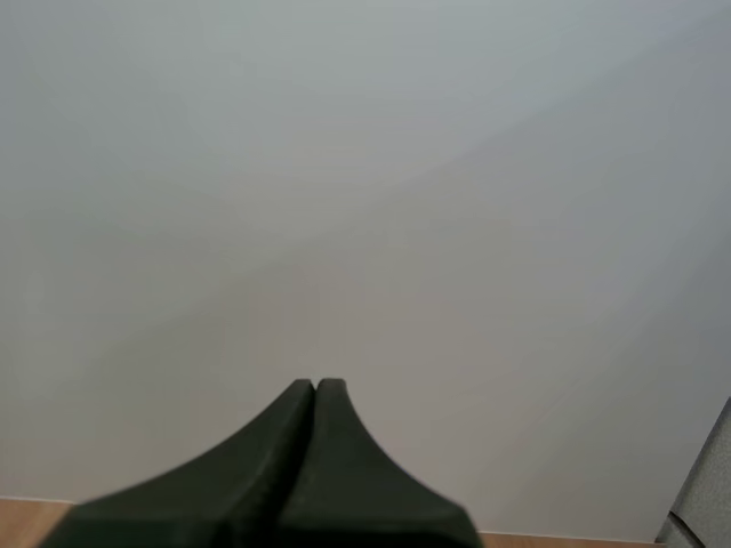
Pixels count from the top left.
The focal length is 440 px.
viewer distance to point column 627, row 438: 445 mm
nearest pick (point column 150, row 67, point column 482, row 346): point column 150, row 67
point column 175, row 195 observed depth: 342 mm
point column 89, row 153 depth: 328 mm
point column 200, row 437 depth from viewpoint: 429 mm
